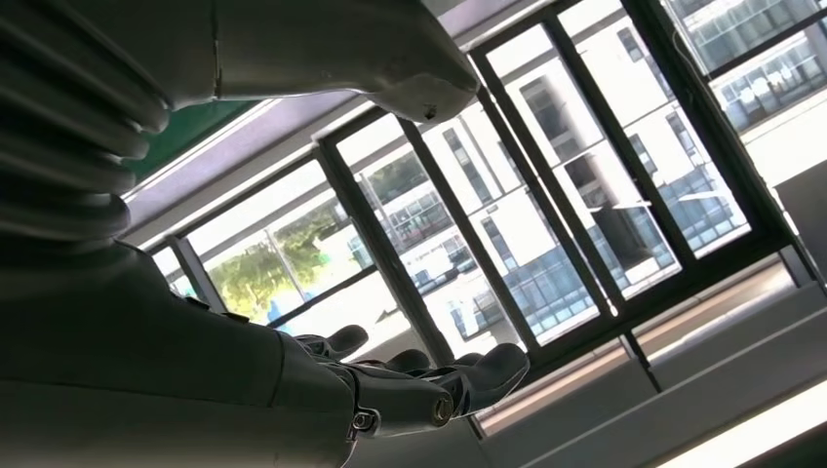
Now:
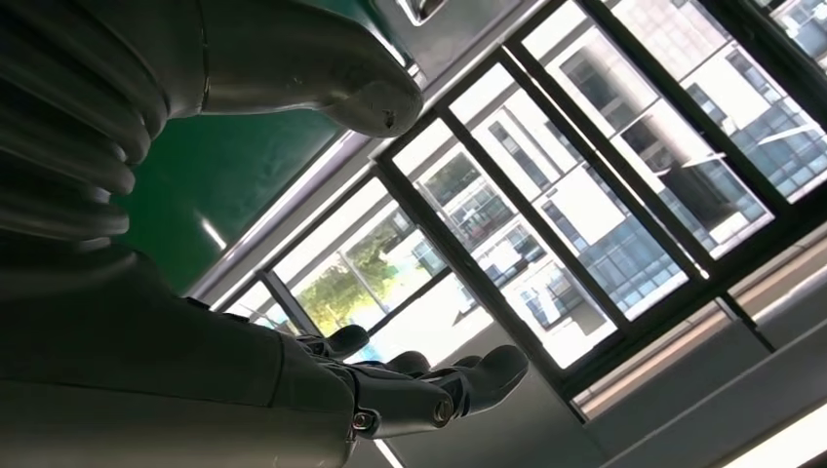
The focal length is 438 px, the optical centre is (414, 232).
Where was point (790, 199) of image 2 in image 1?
[696, 254]
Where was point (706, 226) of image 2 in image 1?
[623, 266]
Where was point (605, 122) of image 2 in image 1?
[552, 152]
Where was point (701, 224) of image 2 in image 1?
[620, 263]
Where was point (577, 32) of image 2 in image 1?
[541, 60]
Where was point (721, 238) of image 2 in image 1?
[634, 279]
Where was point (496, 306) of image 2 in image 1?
[415, 312]
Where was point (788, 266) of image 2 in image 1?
[685, 316]
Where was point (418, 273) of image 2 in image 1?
[350, 265]
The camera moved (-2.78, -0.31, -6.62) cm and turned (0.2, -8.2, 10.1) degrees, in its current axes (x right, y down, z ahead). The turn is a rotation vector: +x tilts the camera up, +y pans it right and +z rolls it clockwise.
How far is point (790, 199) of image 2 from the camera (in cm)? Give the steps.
Same point in image 1: (696, 254)
Lens distortion: small
With the camera's turn undone = (696, 254) rotated by (-0.2, 8.2, -10.1) degrees = (794, 197)
Disparity in x = 794 − 790 = 4 px, too small to triangulate
Depth ≈ 265.8 cm
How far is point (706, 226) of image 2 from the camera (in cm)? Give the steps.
Same point in image 1: (623, 266)
Lens distortion: small
With the camera's turn undone = (623, 266) rotated by (-0.2, 8.2, -10.1) degrees = (709, 224)
Disparity in x = 709 − 706 = 3 px, too small to triangulate
Depth ≈ 278.4 cm
